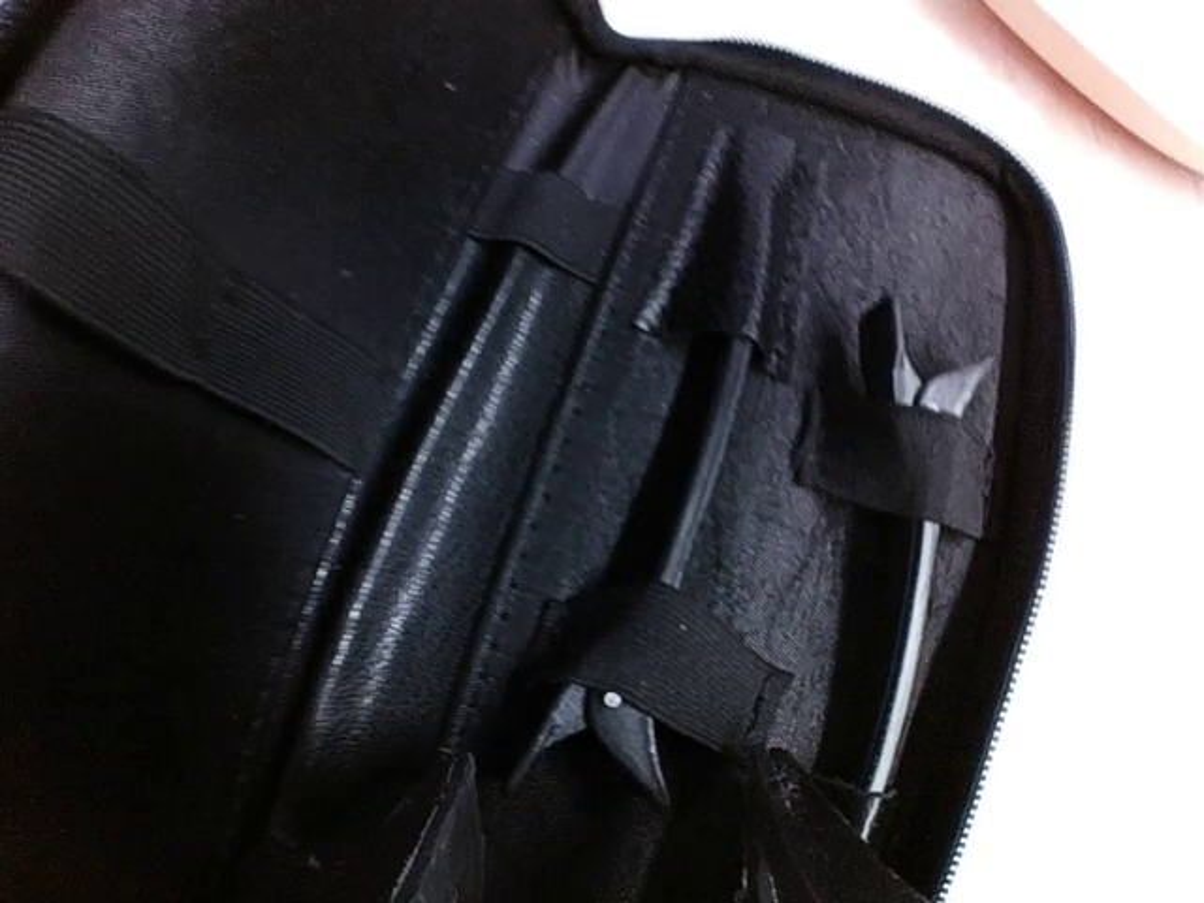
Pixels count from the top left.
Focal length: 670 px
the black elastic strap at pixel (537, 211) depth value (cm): 12.0
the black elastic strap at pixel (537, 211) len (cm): 2.6
